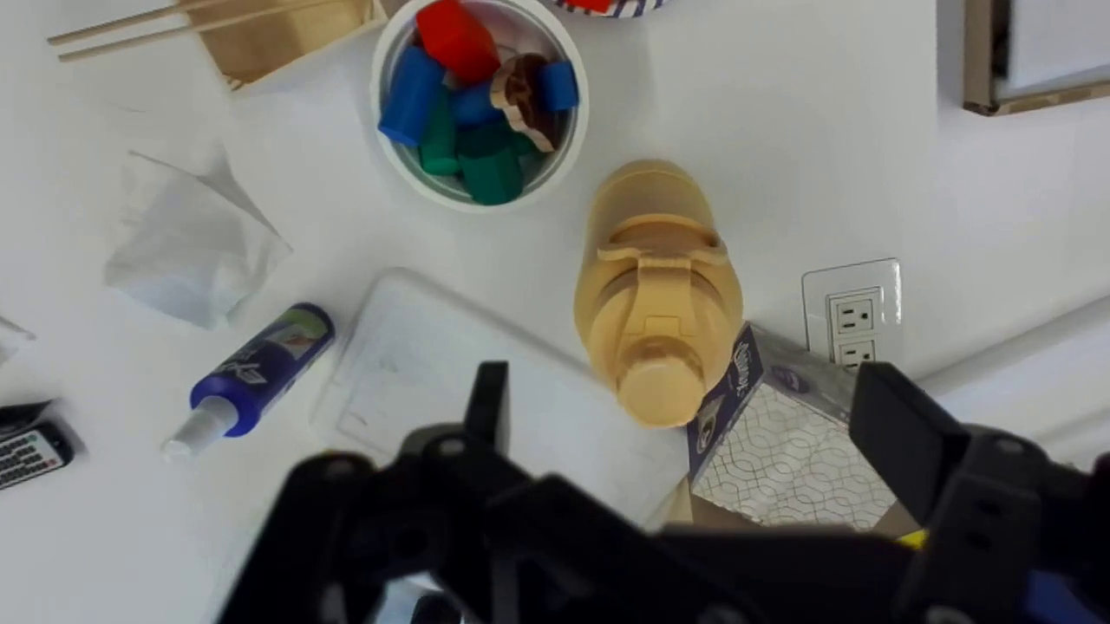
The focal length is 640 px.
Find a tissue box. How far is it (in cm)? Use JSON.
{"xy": [793, 451], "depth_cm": 45.4}
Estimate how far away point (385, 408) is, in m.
0.597
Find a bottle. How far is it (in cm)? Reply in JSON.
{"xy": [657, 295], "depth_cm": 27.2}
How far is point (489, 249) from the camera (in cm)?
53.2
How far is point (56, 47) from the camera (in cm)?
41.2
